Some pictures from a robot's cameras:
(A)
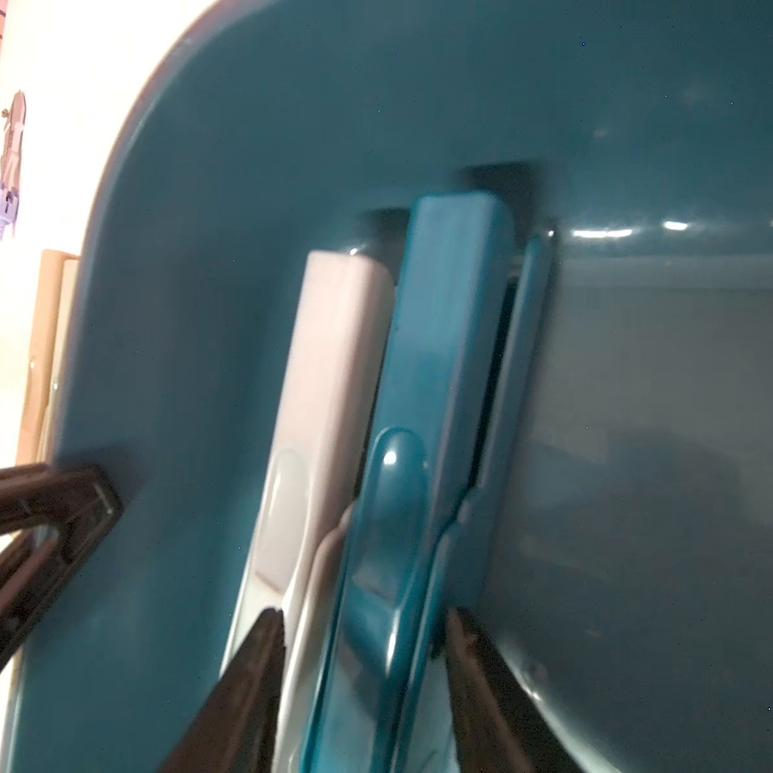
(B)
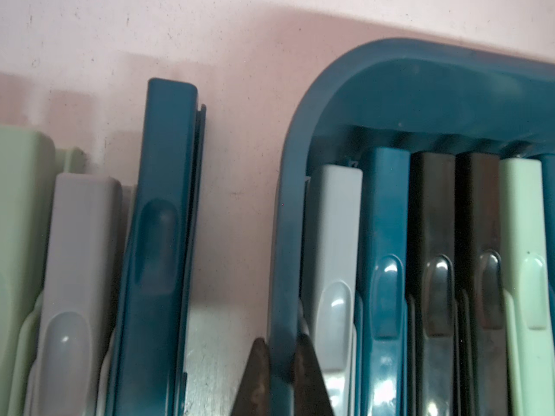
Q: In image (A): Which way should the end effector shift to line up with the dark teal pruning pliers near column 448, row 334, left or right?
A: Right, no doubt.
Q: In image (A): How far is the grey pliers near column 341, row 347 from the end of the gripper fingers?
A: Approximately 6.3 cm.
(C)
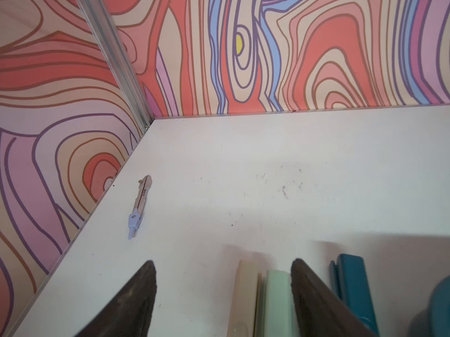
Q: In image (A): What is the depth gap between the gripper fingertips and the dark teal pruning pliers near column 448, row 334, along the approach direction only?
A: 3.1 cm along the approach axis.
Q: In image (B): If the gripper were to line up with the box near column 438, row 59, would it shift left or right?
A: Hmm, right.
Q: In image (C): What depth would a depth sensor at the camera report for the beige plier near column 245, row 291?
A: Depth: 17.3 cm.
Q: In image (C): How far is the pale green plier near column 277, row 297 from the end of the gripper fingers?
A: Something like 10.3 cm.
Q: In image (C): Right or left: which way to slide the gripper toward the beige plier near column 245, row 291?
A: That's right.
